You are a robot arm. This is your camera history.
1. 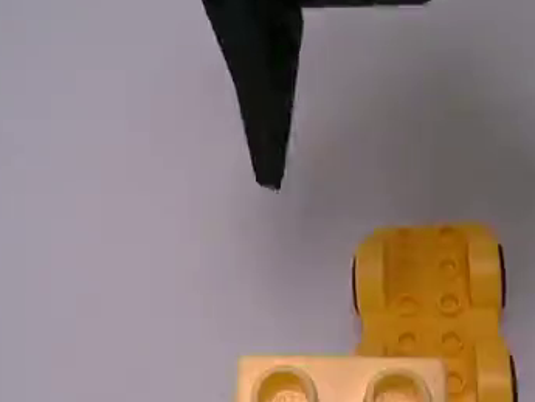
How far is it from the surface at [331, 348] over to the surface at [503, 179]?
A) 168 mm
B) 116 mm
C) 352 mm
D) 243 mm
B
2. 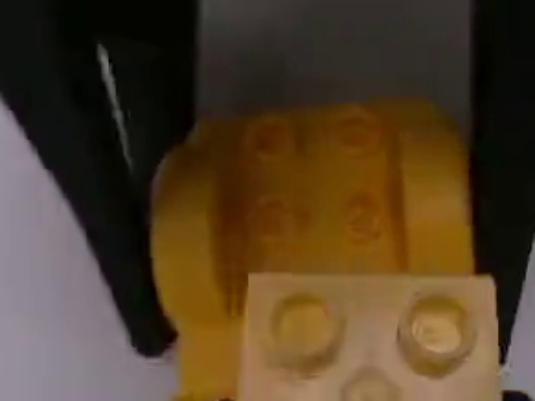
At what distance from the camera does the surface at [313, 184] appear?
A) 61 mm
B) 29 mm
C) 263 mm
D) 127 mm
D
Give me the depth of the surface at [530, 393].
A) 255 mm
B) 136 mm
B
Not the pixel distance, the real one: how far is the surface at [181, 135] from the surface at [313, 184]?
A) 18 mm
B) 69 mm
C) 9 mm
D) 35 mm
D
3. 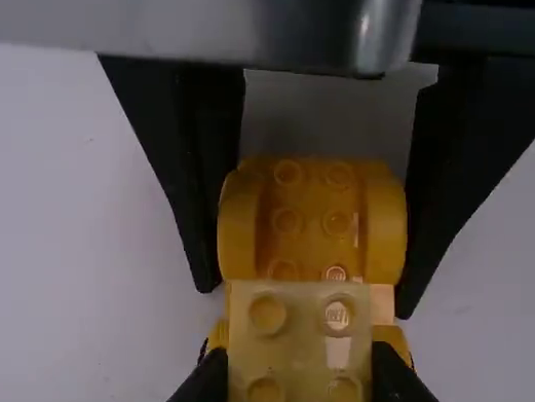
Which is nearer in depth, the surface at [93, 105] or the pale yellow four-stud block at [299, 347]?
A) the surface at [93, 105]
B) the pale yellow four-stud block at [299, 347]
B
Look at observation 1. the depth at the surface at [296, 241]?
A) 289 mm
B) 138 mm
A
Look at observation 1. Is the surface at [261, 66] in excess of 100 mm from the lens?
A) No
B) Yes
B
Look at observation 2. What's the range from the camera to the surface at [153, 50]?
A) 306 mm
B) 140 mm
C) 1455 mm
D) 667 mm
B
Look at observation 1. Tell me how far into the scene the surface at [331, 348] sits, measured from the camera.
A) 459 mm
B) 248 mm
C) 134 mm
B
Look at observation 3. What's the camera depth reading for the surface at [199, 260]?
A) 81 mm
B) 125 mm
B
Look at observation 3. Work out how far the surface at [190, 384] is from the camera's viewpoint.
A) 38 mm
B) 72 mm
B
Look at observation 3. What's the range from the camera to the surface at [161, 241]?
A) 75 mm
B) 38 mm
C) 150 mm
C
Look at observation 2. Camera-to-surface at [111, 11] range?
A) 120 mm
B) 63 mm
A
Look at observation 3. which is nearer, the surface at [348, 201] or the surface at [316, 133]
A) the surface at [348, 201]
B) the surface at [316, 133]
A
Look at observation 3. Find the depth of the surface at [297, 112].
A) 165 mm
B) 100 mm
A
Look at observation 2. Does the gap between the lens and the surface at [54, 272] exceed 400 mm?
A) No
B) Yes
A
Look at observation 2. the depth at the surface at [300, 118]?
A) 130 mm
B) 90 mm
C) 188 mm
A
